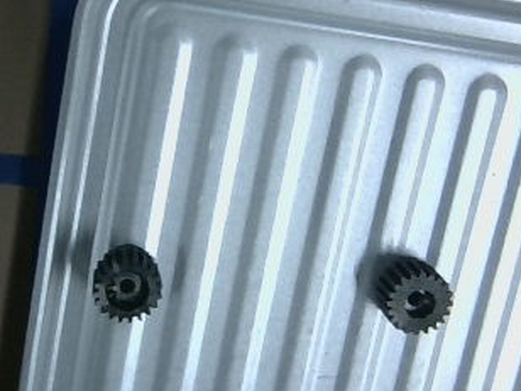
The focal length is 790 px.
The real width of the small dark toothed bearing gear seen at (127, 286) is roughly twenty millimetres.
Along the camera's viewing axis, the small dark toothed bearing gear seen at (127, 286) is two hundred forty-one millimetres out.
